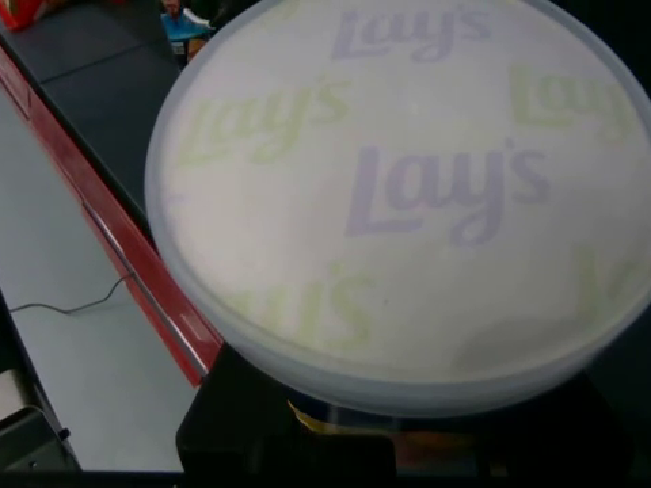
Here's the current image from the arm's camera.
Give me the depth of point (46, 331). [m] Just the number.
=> 1.41
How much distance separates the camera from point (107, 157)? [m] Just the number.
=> 0.43
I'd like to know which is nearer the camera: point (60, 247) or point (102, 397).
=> point (102, 397)
